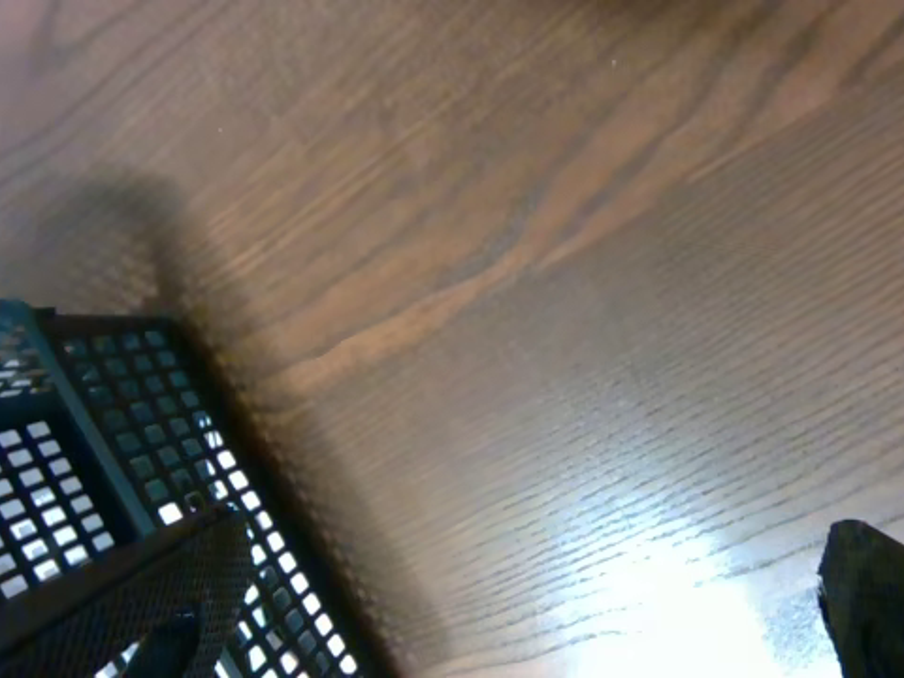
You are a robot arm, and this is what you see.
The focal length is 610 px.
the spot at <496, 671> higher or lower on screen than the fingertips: lower
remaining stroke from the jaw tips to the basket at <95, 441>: 13.6 centimeters
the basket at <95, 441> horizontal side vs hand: left
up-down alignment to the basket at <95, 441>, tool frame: down 7.2 centimeters
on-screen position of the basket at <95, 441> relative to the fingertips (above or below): above
